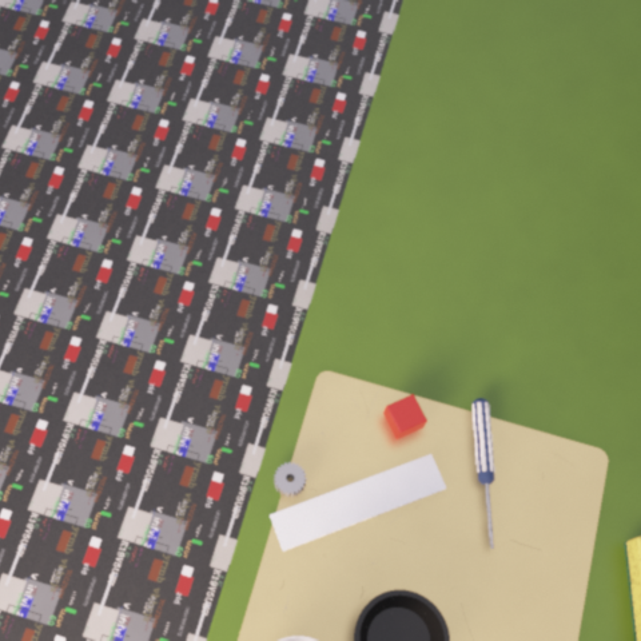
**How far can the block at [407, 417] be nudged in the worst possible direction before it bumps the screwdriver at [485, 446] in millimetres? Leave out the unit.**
44

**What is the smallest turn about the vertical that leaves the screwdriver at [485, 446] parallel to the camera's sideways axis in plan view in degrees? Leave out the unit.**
89

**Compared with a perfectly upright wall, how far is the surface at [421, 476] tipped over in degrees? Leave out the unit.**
90

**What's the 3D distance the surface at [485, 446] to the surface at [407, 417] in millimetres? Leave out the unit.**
75

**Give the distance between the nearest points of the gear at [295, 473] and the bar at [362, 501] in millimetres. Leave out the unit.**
8

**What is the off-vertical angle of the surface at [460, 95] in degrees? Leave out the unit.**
90

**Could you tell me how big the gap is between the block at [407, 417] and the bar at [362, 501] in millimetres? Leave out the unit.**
24

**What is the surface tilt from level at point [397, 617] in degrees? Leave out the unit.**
0

